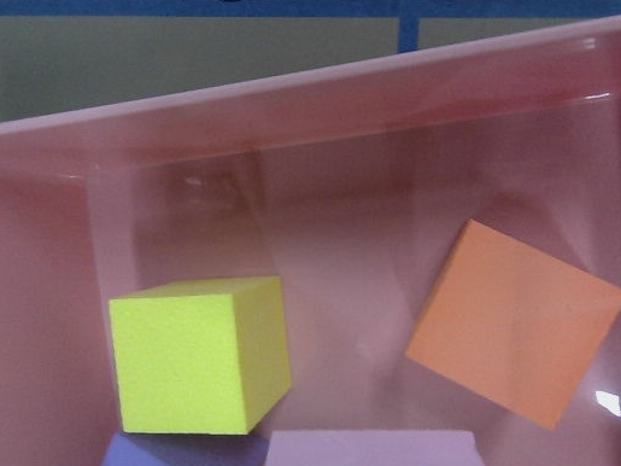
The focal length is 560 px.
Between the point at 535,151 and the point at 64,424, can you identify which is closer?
the point at 535,151

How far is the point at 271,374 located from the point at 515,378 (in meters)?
0.116

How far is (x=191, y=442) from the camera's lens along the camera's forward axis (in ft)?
0.905

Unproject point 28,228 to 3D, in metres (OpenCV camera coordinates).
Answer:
(-0.140, -0.002, 0.282)

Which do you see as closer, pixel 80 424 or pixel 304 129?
pixel 304 129

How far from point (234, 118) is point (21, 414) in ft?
0.567

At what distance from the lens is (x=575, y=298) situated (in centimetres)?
20.5

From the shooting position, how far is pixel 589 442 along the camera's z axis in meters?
0.264

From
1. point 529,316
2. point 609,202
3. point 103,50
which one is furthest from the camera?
point 103,50

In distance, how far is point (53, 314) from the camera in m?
0.292

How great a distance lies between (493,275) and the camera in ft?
0.694

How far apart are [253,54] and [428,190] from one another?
0.383ft

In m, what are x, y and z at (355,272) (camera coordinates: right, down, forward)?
(0.023, 0.020, 0.287)

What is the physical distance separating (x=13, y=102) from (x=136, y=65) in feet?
0.273

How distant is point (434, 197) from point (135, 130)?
0.142m

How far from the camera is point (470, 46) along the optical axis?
17.1 cm

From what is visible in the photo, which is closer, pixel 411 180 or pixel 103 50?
pixel 411 180

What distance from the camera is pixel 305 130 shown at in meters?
0.264

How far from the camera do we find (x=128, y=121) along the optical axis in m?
0.211

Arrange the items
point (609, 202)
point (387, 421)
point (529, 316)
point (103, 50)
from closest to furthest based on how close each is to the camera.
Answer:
point (529, 316), point (609, 202), point (387, 421), point (103, 50)

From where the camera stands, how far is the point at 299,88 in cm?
19.0

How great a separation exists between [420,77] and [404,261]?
0.113 m

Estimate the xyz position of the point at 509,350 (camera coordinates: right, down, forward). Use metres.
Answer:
(0.077, 0.045, 0.212)
